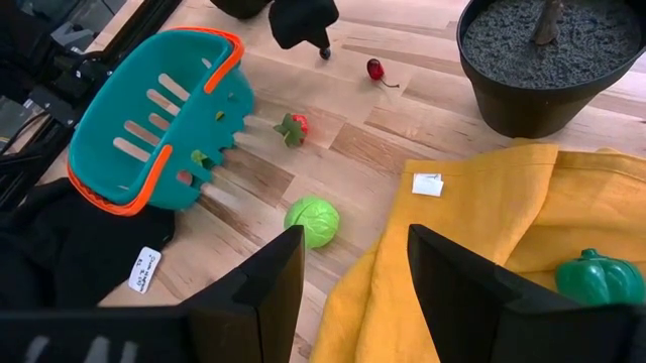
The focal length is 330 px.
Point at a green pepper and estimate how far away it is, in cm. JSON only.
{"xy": [596, 277], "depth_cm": 21.1}
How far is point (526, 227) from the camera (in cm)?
24.2
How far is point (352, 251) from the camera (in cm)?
31.7
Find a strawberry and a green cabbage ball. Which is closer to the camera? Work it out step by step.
Strawberry: pixel (294, 127), depth: about 36.6 cm
Green cabbage ball: pixel (312, 222), depth: about 30.1 cm
Comparison: 30.1 < 36.6
Closer: green cabbage ball
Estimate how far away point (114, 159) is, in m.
0.423
